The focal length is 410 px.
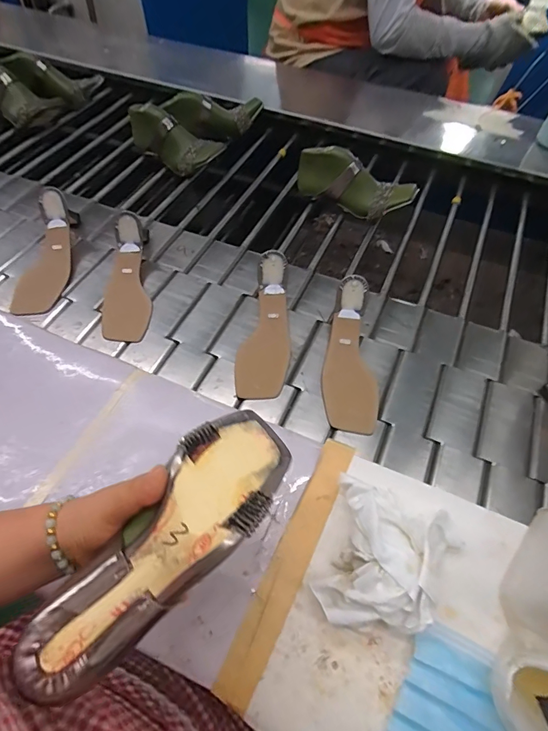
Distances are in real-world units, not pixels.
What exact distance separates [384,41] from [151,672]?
132.2 centimetres

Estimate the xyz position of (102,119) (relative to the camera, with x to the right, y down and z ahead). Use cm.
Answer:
(-40.9, -58.6, 96.7)

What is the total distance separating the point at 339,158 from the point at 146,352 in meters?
0.48

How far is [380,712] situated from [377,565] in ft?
0.37

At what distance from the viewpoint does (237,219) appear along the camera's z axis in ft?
3.49

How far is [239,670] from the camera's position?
0.35m

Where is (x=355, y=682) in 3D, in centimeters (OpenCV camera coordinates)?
(6.9, 26.6, 34.1)

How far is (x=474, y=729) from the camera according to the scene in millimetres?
323

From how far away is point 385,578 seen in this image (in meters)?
0.34

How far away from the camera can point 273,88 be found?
4.135 feet

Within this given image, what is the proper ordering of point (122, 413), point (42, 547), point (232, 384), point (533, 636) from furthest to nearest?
1. point (232, 384)
2. point (122, 413)
3. point (533, 636)
4. point (42, 547)

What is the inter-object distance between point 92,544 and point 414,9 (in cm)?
126.4

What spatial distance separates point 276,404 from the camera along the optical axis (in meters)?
0.55

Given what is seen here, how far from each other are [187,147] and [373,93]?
0.59 metres

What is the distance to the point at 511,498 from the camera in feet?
1.59

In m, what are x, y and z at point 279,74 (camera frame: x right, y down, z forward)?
(0.017, -0.863, 1.205)

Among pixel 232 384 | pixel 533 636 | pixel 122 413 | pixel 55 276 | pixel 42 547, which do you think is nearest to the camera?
pixel 42 547

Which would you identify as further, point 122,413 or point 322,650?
point 122,413

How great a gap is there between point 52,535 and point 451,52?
1.29m

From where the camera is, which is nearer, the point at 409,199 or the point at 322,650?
the point at 322,650

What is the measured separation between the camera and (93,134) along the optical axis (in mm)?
949

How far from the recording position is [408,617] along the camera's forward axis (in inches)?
13.27

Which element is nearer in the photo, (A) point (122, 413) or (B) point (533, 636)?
(B) point (533, 636)
